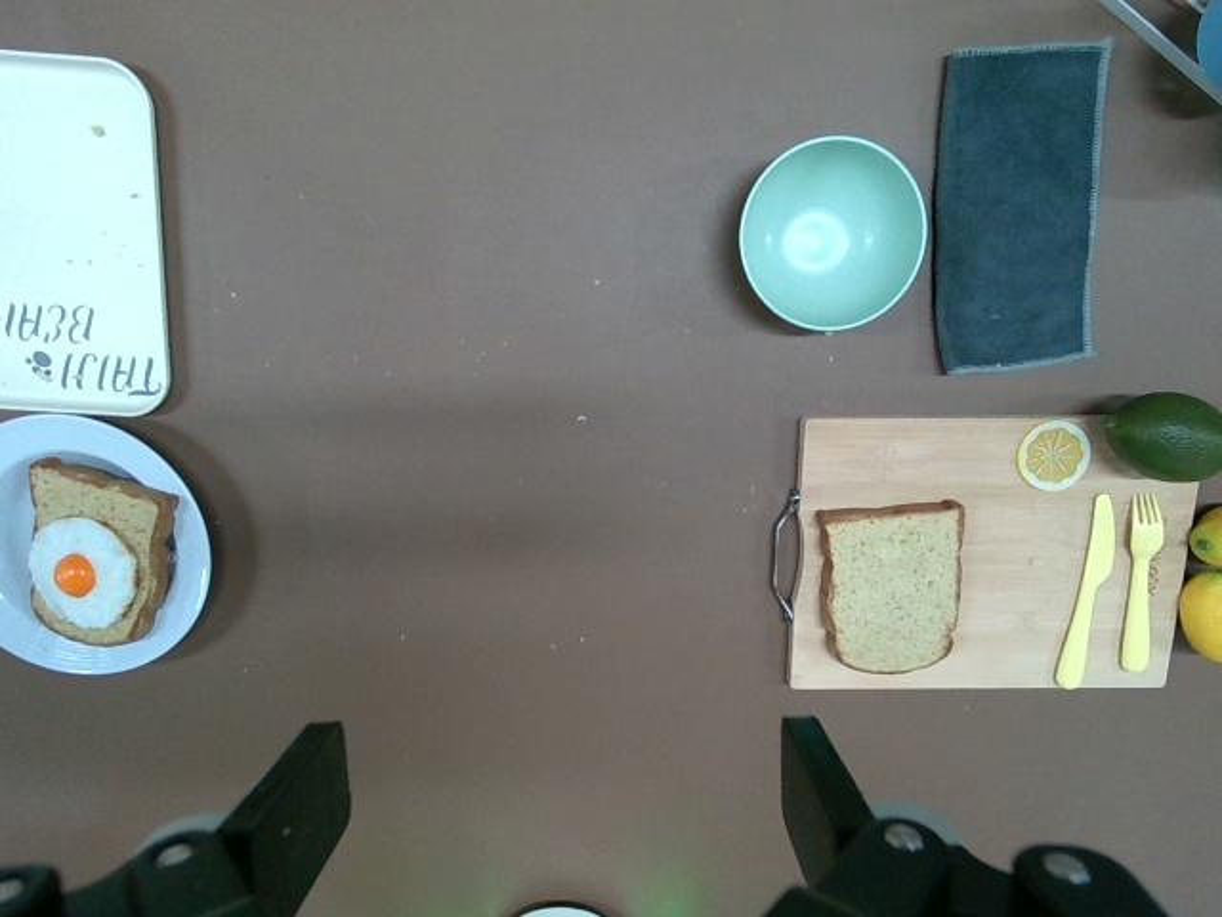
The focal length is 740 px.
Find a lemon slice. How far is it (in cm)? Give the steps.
Pixel: (1054, 449)
Opposite edges: (1018, 455), (1091, 455)
Span in pixels = 1091 - 1018 = 73 px
True span ~ 5.8 cm
Depth = focal length * true span / span in pixels = 740 * 5.8 / 73 = 58.8 cm
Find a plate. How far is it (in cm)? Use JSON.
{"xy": [31, 438], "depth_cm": 58.5}
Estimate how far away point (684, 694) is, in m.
0.649
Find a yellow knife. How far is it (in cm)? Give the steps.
Pixel: (1100, 549)
Opposite edges: (1067, 689), (1111, 502)
Span in pixels = sqrt((1111 - 1067)**2 + (689 - 502)**2) = 192 px
True span ~ 16.5 cm
Depth = focal length * true span / span in pixels = 740 * 16.5 / 192 = 63.6 cm
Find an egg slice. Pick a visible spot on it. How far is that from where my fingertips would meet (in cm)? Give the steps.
Where the fingertips would meet: pixel (566, 730), depth ~ 16.4 cm
Egg slice: pixel (83, 568), depth ~ 57.0 cm
Ahead = object depth - fingertip depth = 57.0 - 16.4 = 40.6 cm
Right of the fingertips ~ -40.4 cm
Down from the fingertips ~ 2.4 cm
Straight-line distance = sqrt(ahead**2 + right**2 + down**2) = sqrt(40.6**2 + (-40.4)**2 + 2.4**2) = 57.3 cm
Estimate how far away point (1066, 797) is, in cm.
66.6
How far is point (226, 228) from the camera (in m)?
0.572
